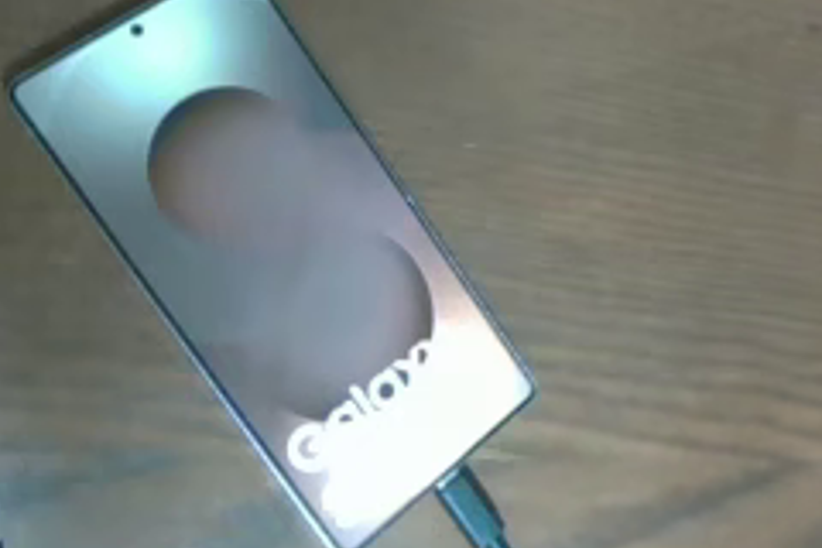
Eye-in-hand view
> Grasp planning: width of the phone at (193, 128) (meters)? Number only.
0.077
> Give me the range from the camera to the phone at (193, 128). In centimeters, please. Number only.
32.0
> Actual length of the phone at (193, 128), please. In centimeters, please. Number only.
16.3
